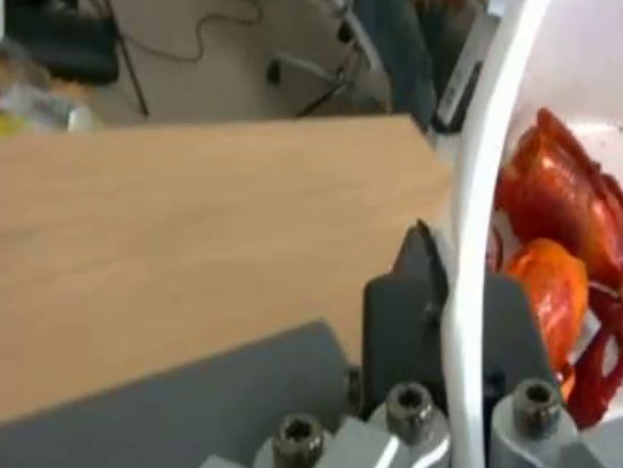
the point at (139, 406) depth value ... 46 cm
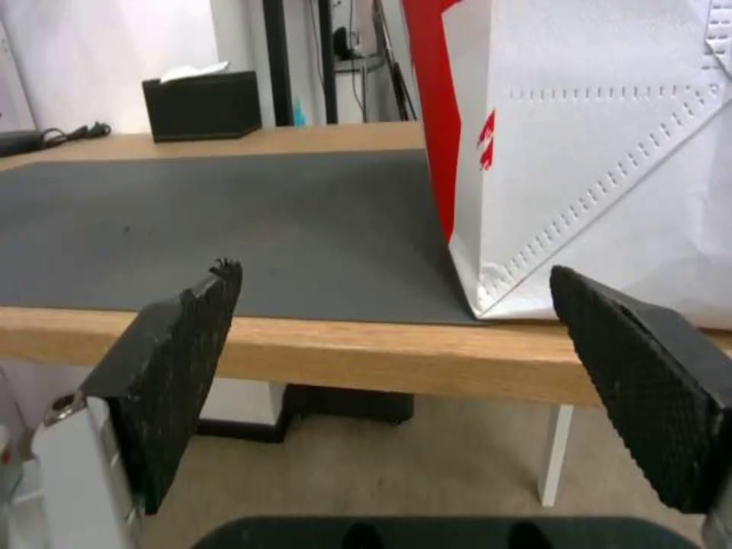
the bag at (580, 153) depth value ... 21 cm
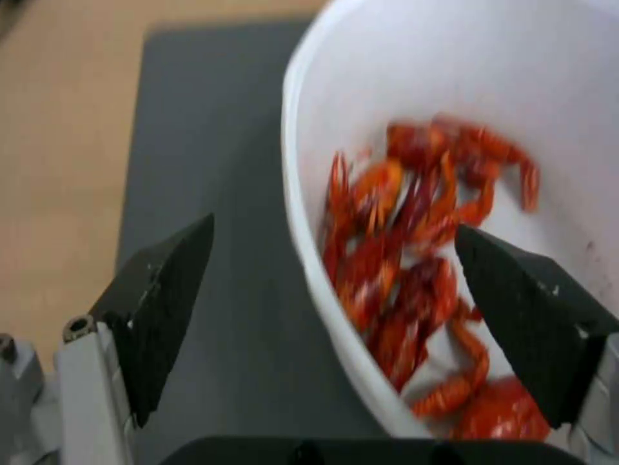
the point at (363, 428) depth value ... 18 cm
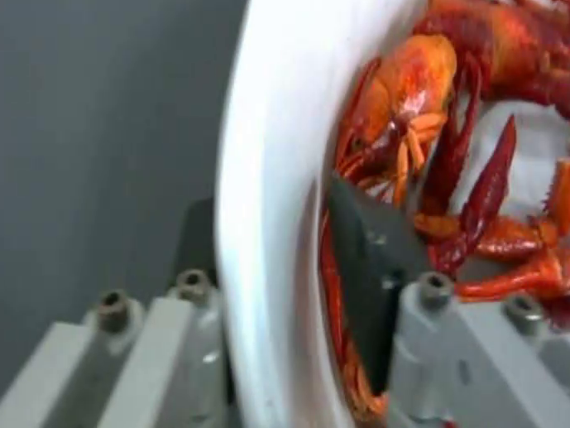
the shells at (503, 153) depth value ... 16 cm
